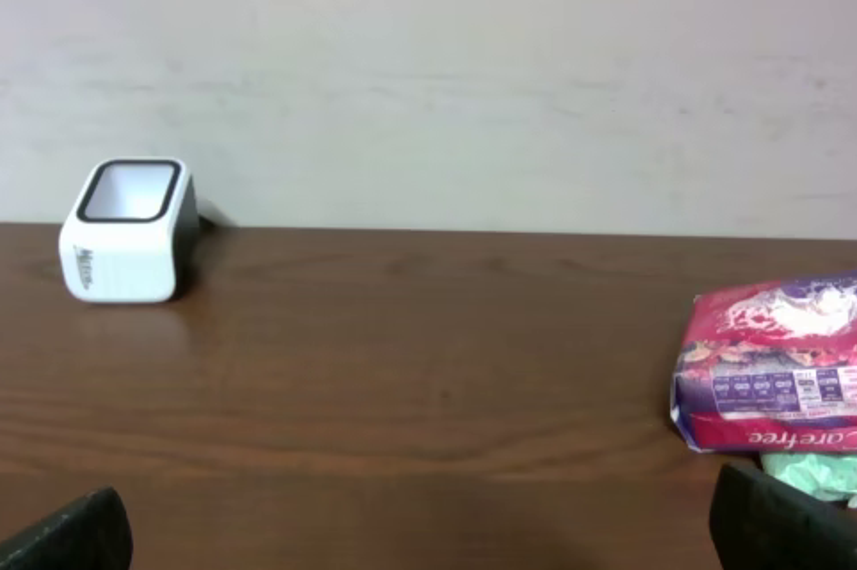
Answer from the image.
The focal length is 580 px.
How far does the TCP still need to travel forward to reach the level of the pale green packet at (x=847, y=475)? ~166 mm
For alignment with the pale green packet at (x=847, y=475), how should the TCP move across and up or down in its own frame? 229 mm right, then 127 mm down
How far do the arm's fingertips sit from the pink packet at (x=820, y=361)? ~288 mm
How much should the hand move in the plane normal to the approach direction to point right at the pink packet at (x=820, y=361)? 209 mm right, then 70 mm down
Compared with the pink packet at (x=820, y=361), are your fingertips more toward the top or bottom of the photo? bottom
